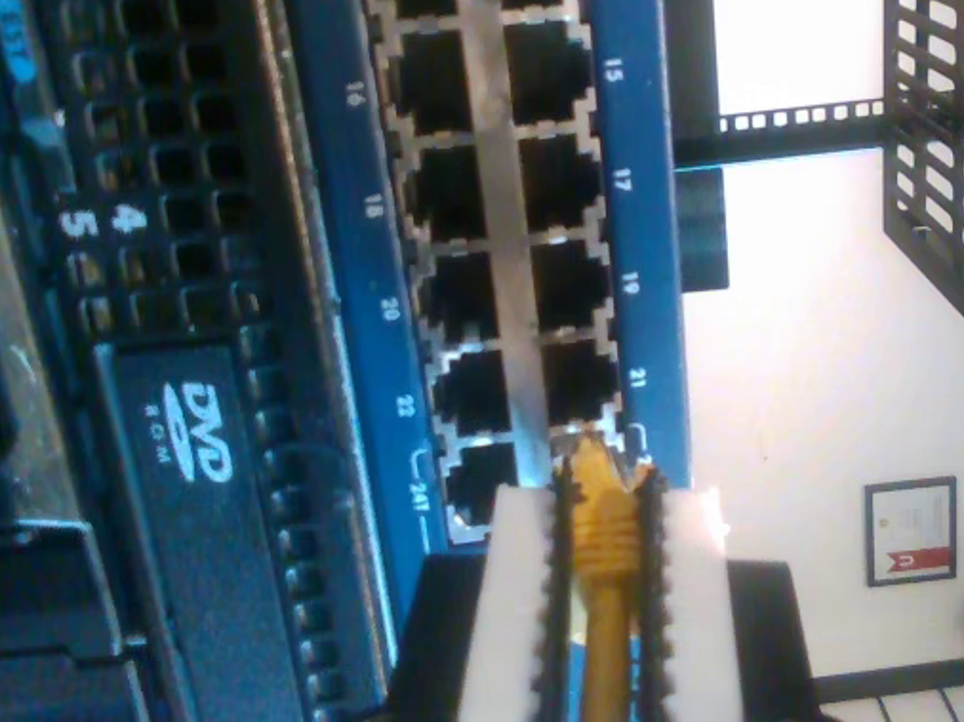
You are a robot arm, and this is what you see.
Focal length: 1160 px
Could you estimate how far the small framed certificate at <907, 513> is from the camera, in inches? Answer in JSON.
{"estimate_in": 149.2}

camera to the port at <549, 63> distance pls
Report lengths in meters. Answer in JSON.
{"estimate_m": 0.143}

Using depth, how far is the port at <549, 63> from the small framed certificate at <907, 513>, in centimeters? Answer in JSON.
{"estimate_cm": 386.2}

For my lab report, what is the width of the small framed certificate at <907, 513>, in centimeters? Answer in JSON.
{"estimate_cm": 28.5}

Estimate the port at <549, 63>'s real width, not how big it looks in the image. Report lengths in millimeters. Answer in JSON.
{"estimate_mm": 10}

